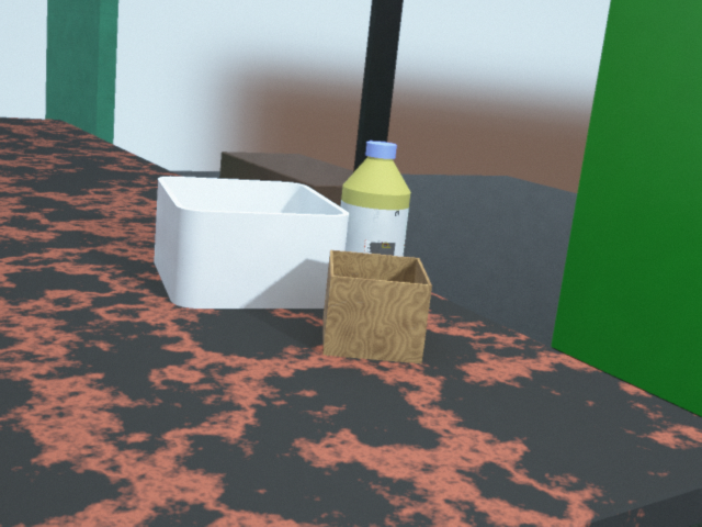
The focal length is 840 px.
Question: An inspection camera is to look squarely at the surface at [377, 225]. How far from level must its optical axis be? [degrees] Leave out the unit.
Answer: 0

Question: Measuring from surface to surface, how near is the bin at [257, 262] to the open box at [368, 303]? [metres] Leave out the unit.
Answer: 0.03

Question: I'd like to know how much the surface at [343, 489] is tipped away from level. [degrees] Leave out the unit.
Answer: 0

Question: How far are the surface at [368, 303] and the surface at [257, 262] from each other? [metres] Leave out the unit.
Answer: 0.14

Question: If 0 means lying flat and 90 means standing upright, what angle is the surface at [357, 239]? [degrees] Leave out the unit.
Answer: 90

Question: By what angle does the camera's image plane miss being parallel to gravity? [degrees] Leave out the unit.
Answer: 14

